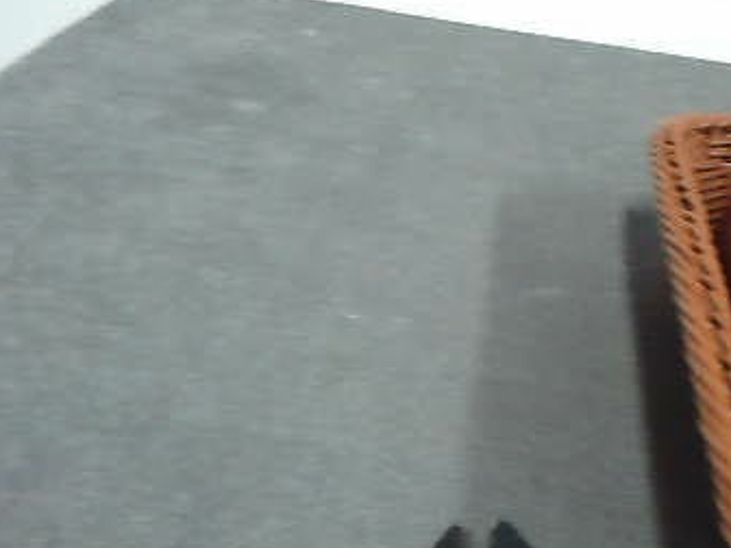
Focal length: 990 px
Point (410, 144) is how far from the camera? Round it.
0.53m
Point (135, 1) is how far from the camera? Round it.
0.69m
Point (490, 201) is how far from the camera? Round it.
0.47m
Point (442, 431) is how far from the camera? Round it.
0.32m
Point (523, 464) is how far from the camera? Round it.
0.31m
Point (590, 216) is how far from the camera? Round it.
0.47m
